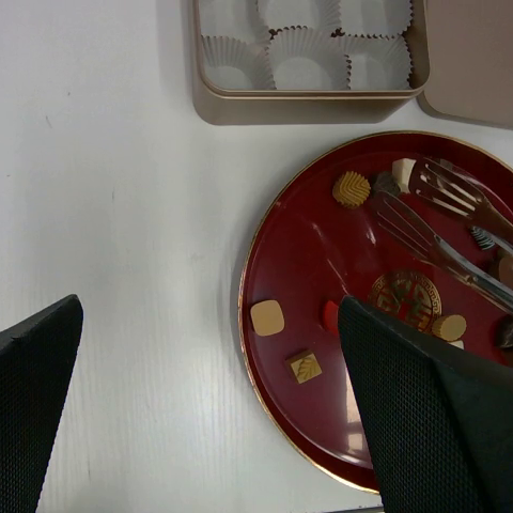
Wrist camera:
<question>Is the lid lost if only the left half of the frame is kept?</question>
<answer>yes</answer>
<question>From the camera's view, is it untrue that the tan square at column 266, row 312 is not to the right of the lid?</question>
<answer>no</answer>
